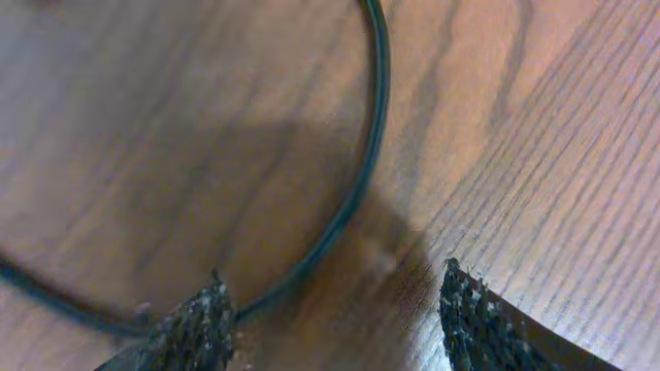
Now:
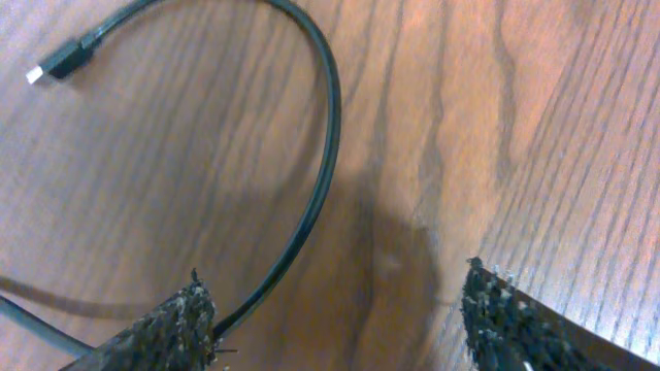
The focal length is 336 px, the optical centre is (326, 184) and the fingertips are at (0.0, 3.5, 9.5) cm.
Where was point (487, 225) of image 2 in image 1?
[468, 168]
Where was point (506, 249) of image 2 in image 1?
[480, 194]
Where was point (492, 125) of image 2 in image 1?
[497, 67]
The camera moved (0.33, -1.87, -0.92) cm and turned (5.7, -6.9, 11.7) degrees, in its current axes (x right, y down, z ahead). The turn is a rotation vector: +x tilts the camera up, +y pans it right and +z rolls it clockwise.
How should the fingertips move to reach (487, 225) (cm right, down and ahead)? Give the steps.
Same point in image 1: (468, 168)
Lens distortion: small
Without the rotation = (468, 168) rotated by (-5.7, 6.9, -11.7) degrees = (514, 167)
Parallax in y = 167 − 225 = -58 px
Pixels from centre = 167 − 184 = -17 px
Depth = (focal length × move down − pixels from centre × move ahead) ÷ parallax = (336 × (-1.87) − (-17) × (-0.92)) ÷ (-58) = (-628.32 − 15.64) ÷ (-58) = -643.96 ÷ (-58) = 11.1 cm
Right of the camera = (x − centre x) × depth ÷ focal length = (487 − 326) × 11.1 ÷ 336 = 5.3 cm
Down from the camera = (y − centre y) × depth ÷ focal length = (225 − 184) × 11.1 ÷ 336 = 1.4 cm
From the fingertips = (right, down, depth) − fingertips = (5.3, 1.4, 11.1) − (0.0, 3.5, 9.5) = (5.3, -2.1, 1.6) cm
Is that point where the fingertips would close? no
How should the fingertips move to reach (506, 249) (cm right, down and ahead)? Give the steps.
Same point in image 1: (480, 194)
Lens distortion: small
Without the rotation = (480, 194) rotated by (-5.7, 6.9, -11.7) degrees = (535, 191)
Parallax in y = 191 − 249 = -58 px
Pixels from centre = 191 − 184 = 7 px
Depth = (focal length × move down − pixels from centre × move ahead) ÷ parallax = (336 × (-1.87) − 7 × (-0.92)) ÷ (-58) = (-628.32 − (-6.44)) ÷ (-58) = -621.88 ÷ (-58) = 10.7 cm
Right of the camera = (x − centre x) × depth ÷ focal length = (506 − 326) × 10.7 ÷ 336 = 5.7 cm
Down from the camera = (y − centre y) × depth ÷ focal length = (249 − 184) × 10.7 ÷ 336 = 2.1 cm
From the fingertips = (right, down, depth) − fingertips = (5.7, 2.1, 10.7) − (0.0, 3.5, 9.5) = (5.7, -1.4, 1.2) cm
Is that point where the fingertips would close? no
